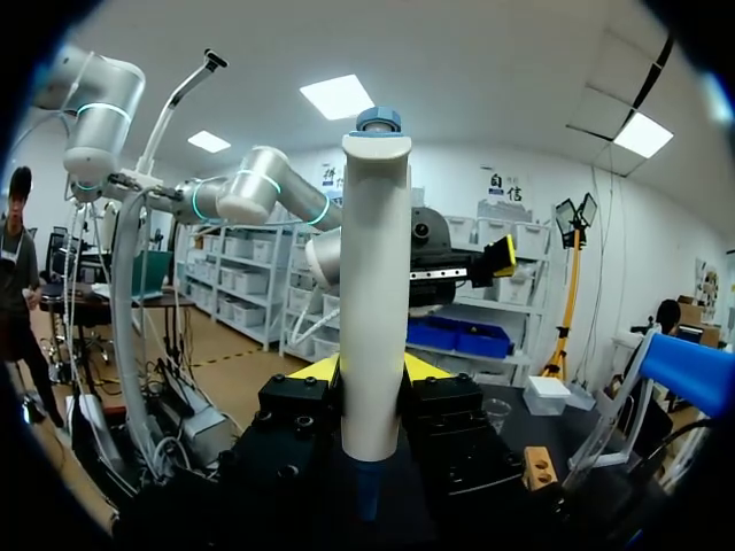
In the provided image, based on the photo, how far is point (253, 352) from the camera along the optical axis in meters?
2.230

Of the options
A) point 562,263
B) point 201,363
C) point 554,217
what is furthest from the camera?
point 562,263

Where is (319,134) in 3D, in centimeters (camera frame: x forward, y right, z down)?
(269.4, -66.4, -168.7)

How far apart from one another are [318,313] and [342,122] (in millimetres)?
2118

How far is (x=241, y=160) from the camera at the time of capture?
3577 millimetres

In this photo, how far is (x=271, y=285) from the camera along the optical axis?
94.21 inches

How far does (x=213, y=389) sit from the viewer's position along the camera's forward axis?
135.0 cm

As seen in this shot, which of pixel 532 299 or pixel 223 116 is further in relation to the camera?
pixel 223 116

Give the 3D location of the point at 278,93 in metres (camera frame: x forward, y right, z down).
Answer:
(1.852, -0.950, -1.769)

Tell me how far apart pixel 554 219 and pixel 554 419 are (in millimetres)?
1726

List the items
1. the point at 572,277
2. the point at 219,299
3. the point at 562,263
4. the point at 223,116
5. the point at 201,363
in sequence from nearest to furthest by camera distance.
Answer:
the point at 572,277 < the point at 201,363 < the point at 562,263 < the point at 223,116 < the point at 219,299

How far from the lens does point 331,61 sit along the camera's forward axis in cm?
140.9

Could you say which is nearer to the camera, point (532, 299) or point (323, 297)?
point (532, 299)

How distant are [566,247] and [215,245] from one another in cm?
427.4

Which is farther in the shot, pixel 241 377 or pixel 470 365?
pixel 470 365

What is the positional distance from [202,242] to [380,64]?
3.496m

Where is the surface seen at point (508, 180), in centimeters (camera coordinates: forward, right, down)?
(214.2, 142.7, -91.6)

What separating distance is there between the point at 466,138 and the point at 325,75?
1605 millimetres

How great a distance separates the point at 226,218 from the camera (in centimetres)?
51.1

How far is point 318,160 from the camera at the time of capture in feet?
9.840

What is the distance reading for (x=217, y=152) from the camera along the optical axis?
127.31 inches

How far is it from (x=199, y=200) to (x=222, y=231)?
9.445 ft

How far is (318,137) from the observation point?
2753 millimetres
